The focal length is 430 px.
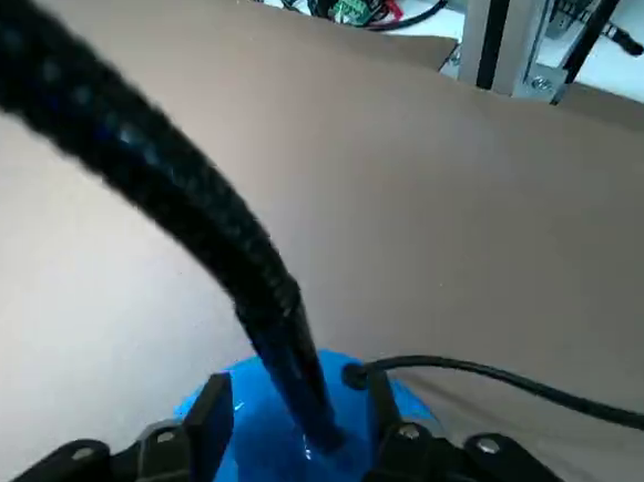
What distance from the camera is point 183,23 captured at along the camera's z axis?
0.381m

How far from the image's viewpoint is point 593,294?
19.7cm

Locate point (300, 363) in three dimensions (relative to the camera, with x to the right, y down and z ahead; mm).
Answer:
(-5, 27, 96)

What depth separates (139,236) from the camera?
0.256 m

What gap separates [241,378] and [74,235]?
16.2cm

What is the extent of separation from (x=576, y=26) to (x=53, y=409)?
1.359ft

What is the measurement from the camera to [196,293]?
230 mm

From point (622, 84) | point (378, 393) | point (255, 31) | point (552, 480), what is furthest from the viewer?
point (255, 31)

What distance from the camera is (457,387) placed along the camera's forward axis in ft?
0.606

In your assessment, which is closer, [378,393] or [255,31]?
[378,393]

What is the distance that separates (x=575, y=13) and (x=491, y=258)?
0.213 metres

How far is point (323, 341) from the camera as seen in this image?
0.671ft

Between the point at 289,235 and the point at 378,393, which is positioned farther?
the point at 289,235

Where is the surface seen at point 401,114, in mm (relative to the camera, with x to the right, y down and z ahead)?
(52, -82, 276)

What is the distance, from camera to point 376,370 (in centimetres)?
18.2

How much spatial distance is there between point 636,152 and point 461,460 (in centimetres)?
21.9

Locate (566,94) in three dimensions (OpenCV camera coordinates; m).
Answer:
(0.153, -0.091, 0.264)

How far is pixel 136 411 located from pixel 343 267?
12.0 cm

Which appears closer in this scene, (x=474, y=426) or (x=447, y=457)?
(x=447, y=457)

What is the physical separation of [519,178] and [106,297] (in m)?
0.238

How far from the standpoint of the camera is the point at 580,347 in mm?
186

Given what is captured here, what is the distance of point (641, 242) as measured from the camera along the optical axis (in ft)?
0.678

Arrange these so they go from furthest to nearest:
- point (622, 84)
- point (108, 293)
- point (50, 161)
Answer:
point (50, 161) > point (622, 84) > point (108, 293)
